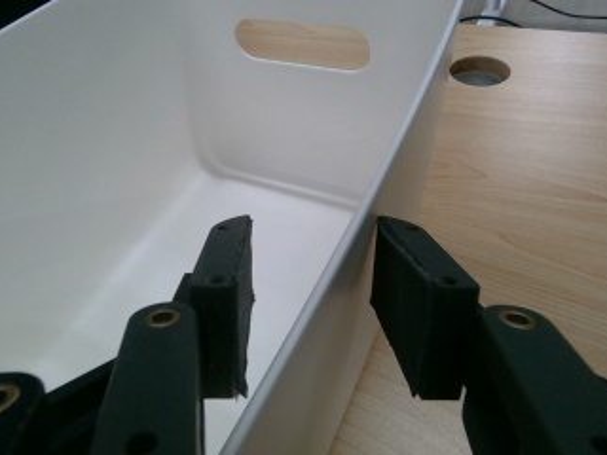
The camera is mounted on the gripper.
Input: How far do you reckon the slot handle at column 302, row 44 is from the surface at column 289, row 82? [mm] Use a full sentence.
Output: Going straight from the slot handle at column 302, row 44 to the surface at column 289, row 82 covers 218mm.
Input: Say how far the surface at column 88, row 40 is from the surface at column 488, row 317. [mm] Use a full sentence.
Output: A straight line from the surface at column 88, row 40 to the surface at column 488, row 317 would be 228mm long.
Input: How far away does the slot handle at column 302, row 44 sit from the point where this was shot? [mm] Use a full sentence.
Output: Looking through the camera, the slot handle at column 302, row 44 is about 441mm away.
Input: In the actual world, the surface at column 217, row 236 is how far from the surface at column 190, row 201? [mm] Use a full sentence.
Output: The straight-line distance between the surface at column 217, row 236 and the surface at column 190, row 201 is 212mm.
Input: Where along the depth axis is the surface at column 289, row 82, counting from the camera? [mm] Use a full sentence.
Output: From the lens, the surface at column 289, row 82 is about 251mm away.
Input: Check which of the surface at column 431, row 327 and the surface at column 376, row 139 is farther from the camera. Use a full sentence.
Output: Given the surface at column 431, row 327 and the surface at column 376, row 139, the farther one from the lens is the surface at column 376, row 139.
